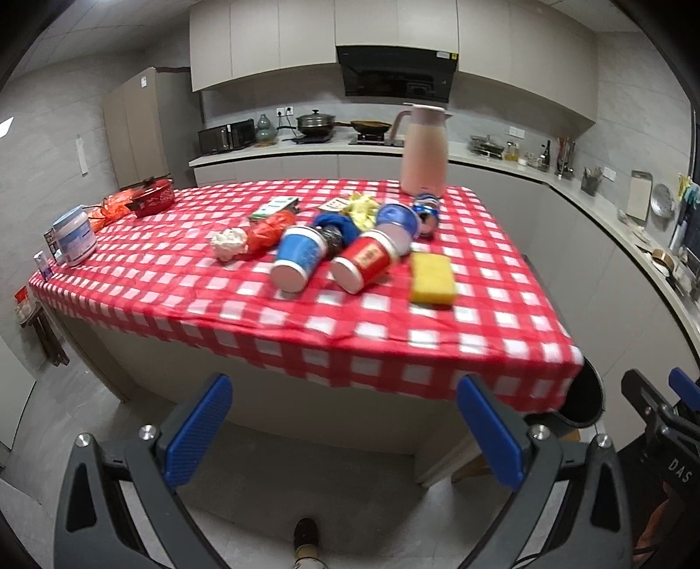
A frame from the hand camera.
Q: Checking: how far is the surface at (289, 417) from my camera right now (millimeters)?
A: Approximately 878 mm
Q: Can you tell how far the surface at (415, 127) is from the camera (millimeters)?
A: Approximately 567 mm
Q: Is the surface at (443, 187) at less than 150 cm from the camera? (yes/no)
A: Yes
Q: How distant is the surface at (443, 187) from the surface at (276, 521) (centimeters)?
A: Approximately 128.6 cm
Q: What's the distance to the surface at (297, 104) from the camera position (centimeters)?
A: Approximately 193.1 cm
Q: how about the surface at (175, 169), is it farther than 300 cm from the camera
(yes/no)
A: No
